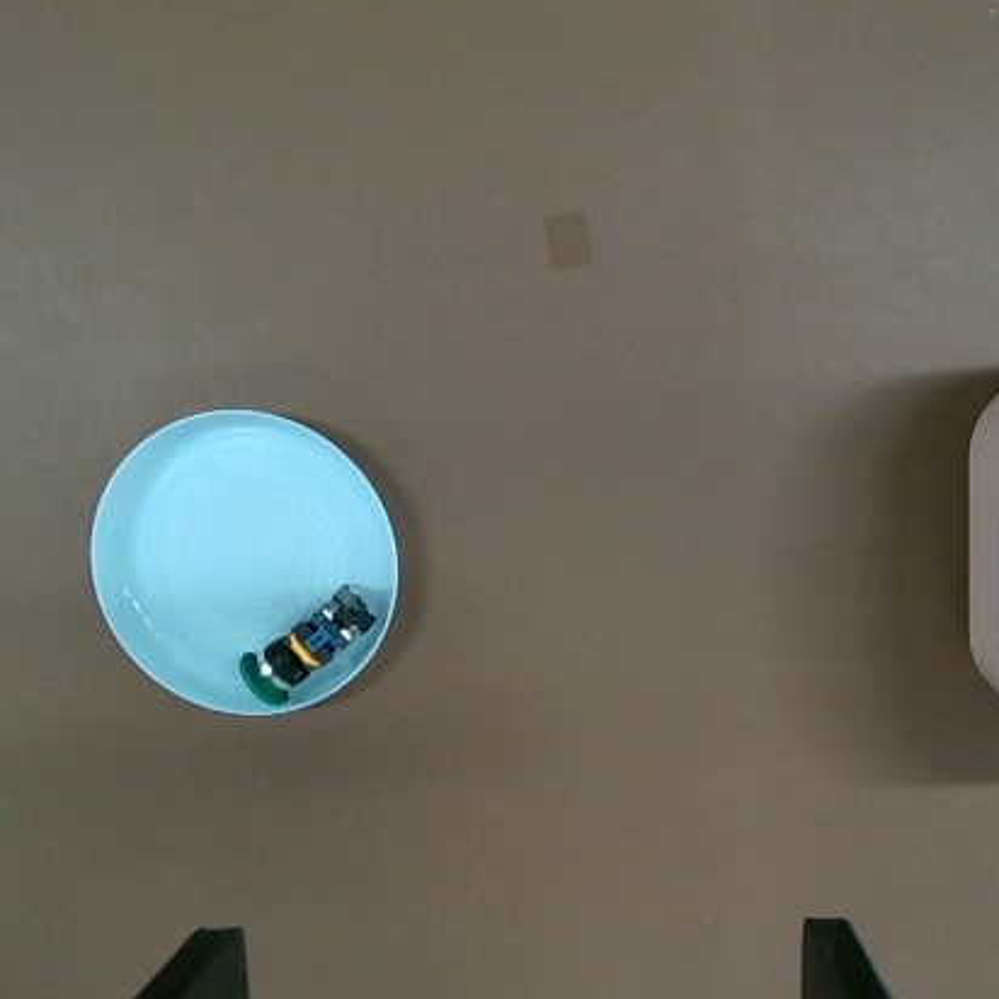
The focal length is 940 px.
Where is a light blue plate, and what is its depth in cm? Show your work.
Position in the image: (233, 520)
Edge pixels: (132, 451), (355, 674)
Span in the image = sqrt((355 - 132)**2 + (674 - 451)**2) = 315 px
Real span ~ 18.7 cm
Depth = focal length * real span / span in the image = 940 * 18.7 / 315 = 55.8 cm
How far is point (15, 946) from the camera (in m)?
0.628
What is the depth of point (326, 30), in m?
0.527
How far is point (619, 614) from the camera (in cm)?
58.3
